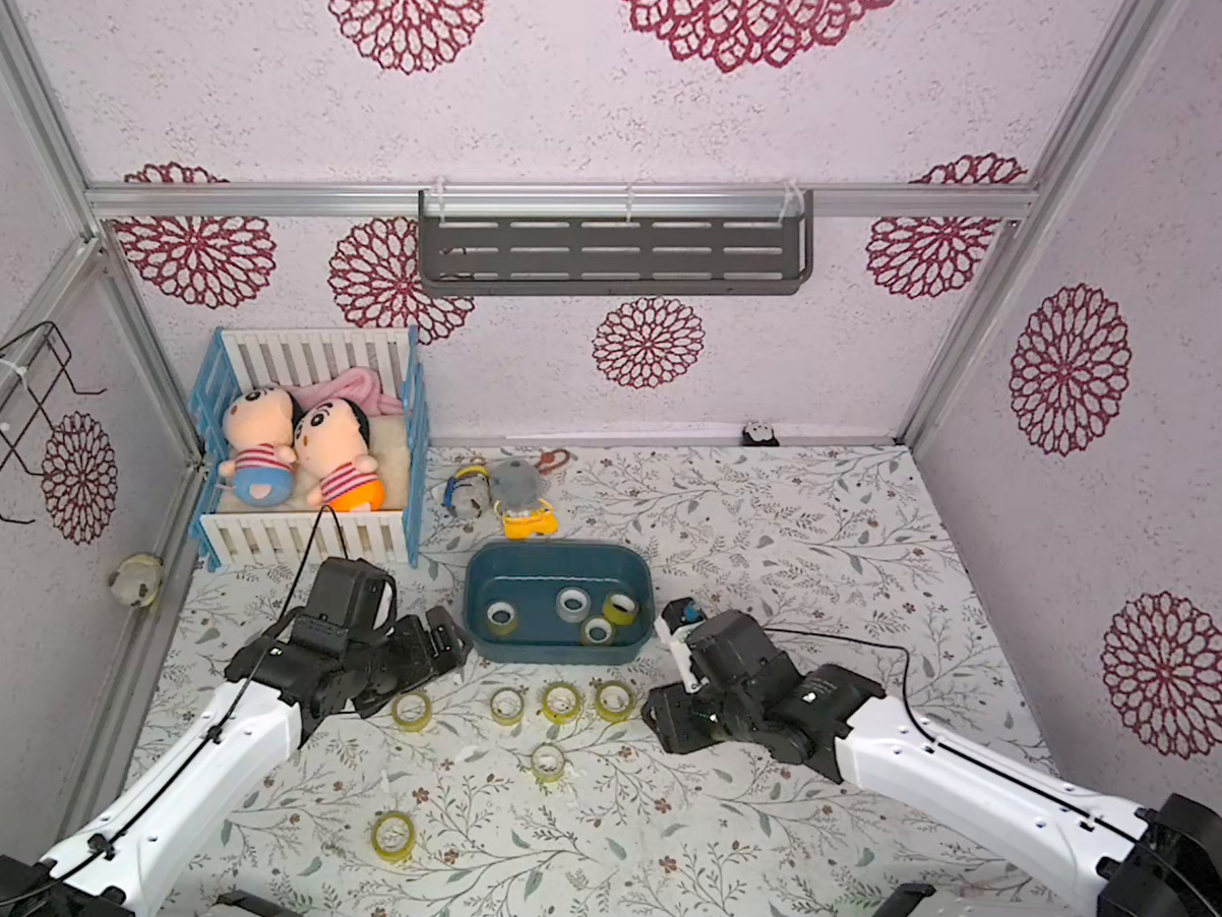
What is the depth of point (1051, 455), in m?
0.969
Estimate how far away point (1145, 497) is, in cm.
82.5
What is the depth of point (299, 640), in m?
0.648
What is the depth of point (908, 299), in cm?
109.5
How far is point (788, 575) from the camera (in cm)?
108.3
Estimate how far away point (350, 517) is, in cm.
102.4
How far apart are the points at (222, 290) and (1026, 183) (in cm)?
107.3
